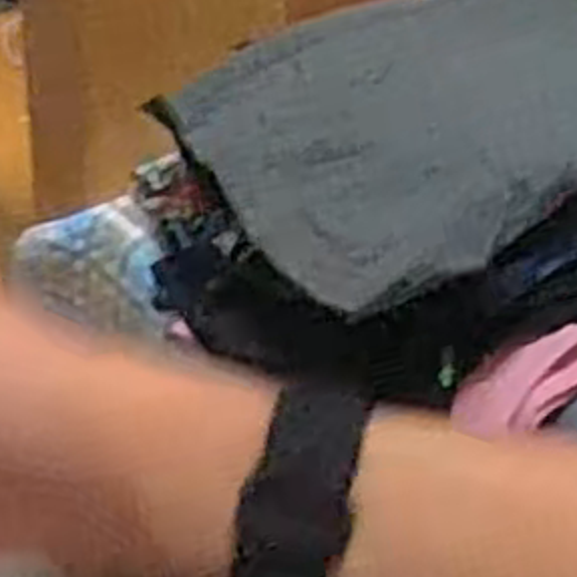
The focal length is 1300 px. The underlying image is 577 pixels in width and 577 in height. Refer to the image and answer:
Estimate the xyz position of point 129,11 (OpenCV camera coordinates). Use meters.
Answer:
(-0.105, -0.186, 0.879)

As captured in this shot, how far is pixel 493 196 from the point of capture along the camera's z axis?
2.157 ft

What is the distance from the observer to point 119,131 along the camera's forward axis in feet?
2.998

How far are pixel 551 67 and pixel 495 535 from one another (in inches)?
18.81

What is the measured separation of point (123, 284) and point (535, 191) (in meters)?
0.309

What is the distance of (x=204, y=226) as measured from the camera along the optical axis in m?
0.790

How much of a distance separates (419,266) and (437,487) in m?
0.338

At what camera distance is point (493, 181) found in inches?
25.91

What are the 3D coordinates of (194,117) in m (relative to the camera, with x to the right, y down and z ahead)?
(-0.055, -0.101, 0.776)

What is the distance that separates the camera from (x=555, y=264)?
69.0cm

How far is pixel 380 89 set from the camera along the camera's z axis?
75.6 cm

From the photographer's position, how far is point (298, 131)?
29.09 inches

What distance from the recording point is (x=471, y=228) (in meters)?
0.655

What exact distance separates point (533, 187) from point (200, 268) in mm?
224

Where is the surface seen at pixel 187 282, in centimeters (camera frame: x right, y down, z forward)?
(-6.0, -0.4, 79.5)

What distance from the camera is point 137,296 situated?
85.3cm

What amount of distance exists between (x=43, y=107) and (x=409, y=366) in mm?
372
